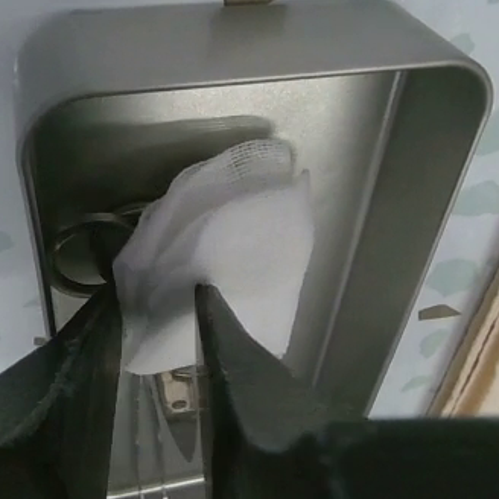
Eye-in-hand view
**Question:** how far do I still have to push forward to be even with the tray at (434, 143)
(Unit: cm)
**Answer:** roughly 1.2 cm

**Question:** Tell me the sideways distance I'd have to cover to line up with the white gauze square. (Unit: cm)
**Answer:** right: 1.4 cm

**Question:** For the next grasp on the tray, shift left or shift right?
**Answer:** right

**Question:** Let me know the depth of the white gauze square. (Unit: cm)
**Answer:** roughly 12.9 cm

